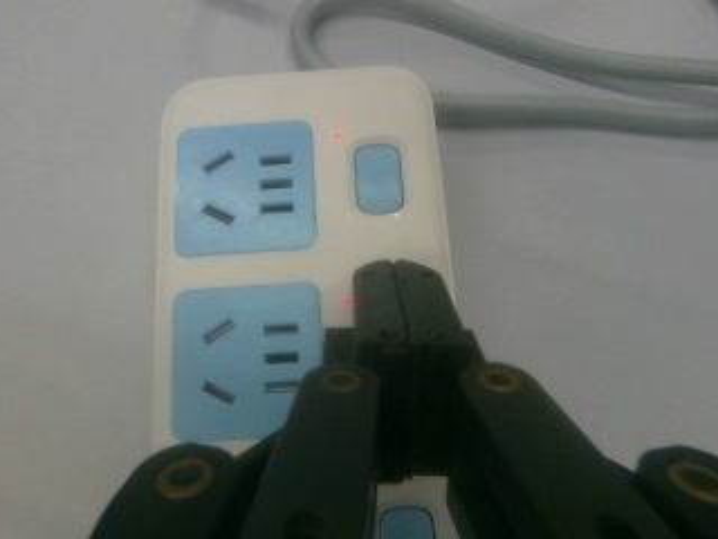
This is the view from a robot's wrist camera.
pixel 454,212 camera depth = 14.8 cm.
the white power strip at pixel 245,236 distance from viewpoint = 11.6 cm.
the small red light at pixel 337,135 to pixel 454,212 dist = 4.6 cm.
